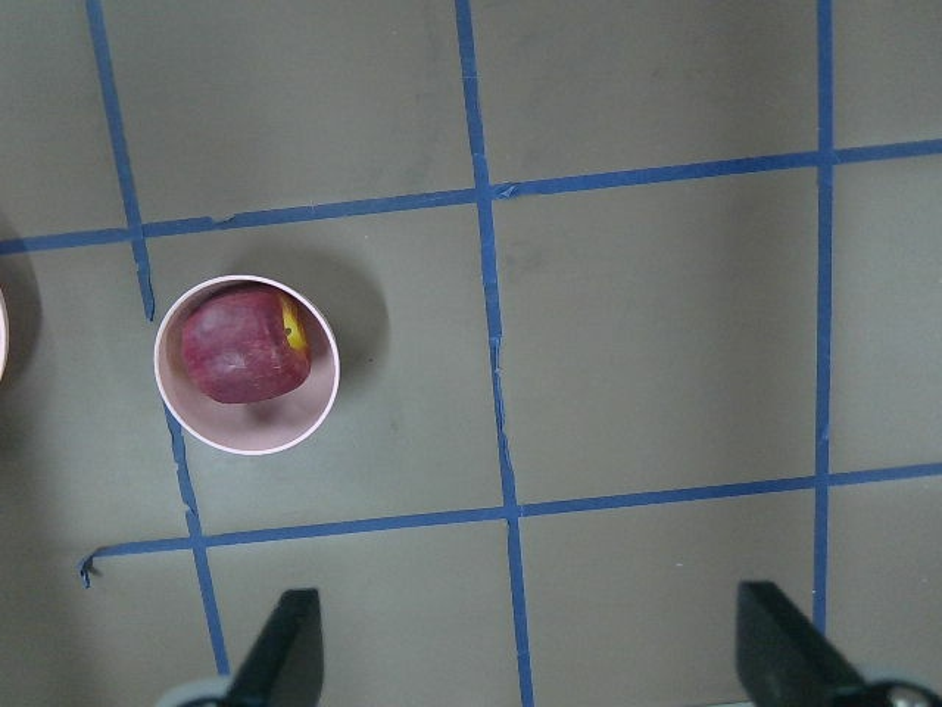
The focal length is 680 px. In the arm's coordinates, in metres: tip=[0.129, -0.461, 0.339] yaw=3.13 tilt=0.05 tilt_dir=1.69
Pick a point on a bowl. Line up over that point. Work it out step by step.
Bowl: pixel (273, 426)
Where the gripper would land: (491, 365)
Error right in the picture ~ -0.154 m
Error up in the picture ~ -0.037 m
Picture right, in the arm's axes = (cos(yaw), sin(yaw)) = (cos(3.13), sin(3.13)) = (-1.000, 0.012)
Picture up, in the arm's axes = (-sin(yaw), cos(yaw)) = (-0.012, -1.000)
Move = error right * picture right + error up * picture up = -0.154 * (-1.000, 0.012) + (-0.037) * (-0.012, -1.000) = (0.154, 0.035) m
New position = tip + move = (0.129, -0.461) + (0.154, 0.035) = (0.283, -0.426) m
Distance to move = sqrt(0.154**2 + 0.035**2) = 0.158 m
Already lined up (within 0.02 m)? 0.158 >= 0.02, so no
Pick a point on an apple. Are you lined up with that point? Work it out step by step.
Apple: pixel (246, 352)
Where the gripper would land: (491, 365)
Error right in the picture ~ -0.156 m
Error up in the picture ~ 0.021 m
Picture right, in the arm's axes = (cos(yaw), sin(yaw)) = (cos(3.13), sin(3.13)) = (-1.000, 0.012)
Picture up, in the arm's axes = (-sin(yaw), cos(yaw)) = (-0.012, -1.000)
Move = error right * picture right + error up * picture up = -0.156 * (-1.000, 0.012) + 0.021 * (-0.012, -1.000) = (0.156, -0.023) m
New position = tip + move = (0.129, -0.461) + (0.156, -0.023) = (0.285, -0.484) m
Distance to move = sqrt(0.156**2 + (-0.023)**2) = 0.158 m
Lined up (within 0.02 m)? 0.158 >= 0.02, so no
